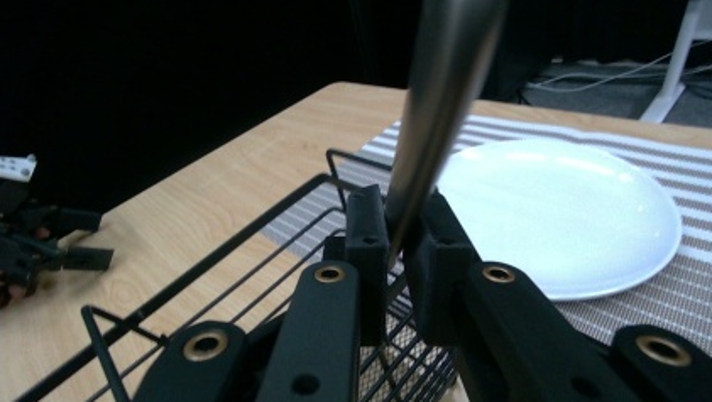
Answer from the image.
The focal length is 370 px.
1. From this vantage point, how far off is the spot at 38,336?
328 millimeters.
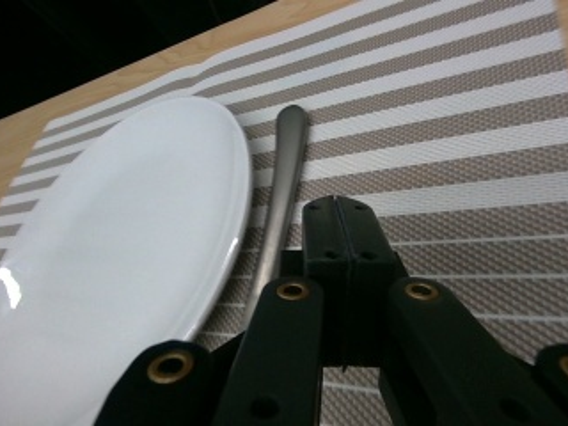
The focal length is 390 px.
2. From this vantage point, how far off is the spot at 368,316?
77 millimeters.
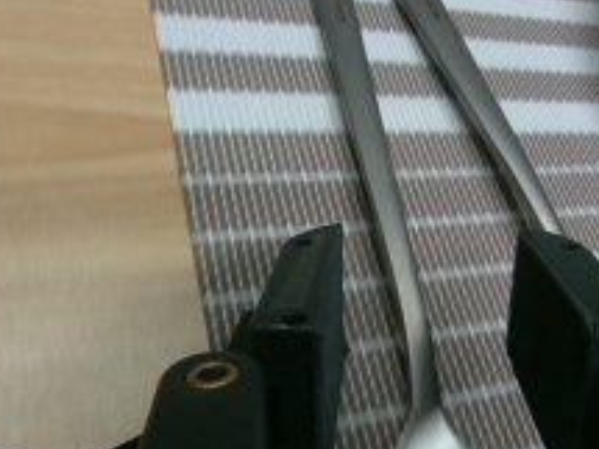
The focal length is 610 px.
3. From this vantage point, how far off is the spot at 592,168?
152 millimeters.
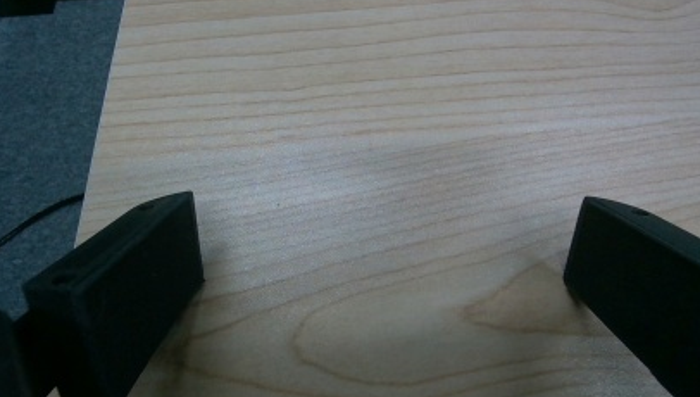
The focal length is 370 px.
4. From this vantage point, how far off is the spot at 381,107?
117 millimeters.
